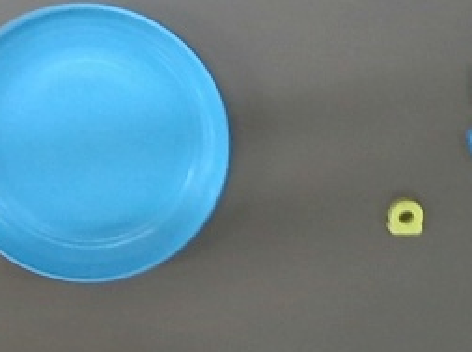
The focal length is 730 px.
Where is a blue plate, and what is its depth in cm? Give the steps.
Location: (84, 121)
Edges: (84, 4), (84, 282)
Size in the image = 282 - 4 = 278 px
True size ≈ 19.8 cm
Distance from the camera = focal length · true size / size in the image = 730 · 19.8 / 278 = 52.0 cm
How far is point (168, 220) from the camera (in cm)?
52.3
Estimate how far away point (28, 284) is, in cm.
54.8
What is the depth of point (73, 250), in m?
0.530
